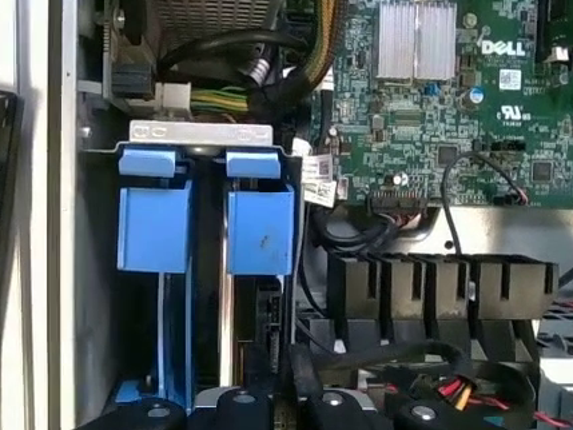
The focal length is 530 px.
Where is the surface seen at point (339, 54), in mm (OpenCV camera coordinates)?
(30, -93, 304)

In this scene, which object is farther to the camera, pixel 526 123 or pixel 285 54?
pixel 526 123

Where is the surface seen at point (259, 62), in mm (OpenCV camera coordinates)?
(-16, -88, 300)

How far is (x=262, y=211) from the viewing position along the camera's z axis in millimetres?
166

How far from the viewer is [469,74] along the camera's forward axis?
313 millimetres

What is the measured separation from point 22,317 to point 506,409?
26.9 centimetres

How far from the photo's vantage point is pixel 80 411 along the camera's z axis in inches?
6.45

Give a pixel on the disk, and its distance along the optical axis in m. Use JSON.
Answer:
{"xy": [258, 226], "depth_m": 0.167}

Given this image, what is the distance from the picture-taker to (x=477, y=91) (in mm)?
309

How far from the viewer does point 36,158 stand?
30.4 centimetres

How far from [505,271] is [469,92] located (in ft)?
0.37

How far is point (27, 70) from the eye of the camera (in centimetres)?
30.1

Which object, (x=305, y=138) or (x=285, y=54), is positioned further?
(x=285, y=54)

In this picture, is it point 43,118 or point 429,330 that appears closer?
point 429,330

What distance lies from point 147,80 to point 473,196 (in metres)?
0.22

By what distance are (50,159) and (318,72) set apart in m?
0.13

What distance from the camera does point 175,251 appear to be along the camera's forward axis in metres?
0.16

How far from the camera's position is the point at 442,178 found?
0.29 metres
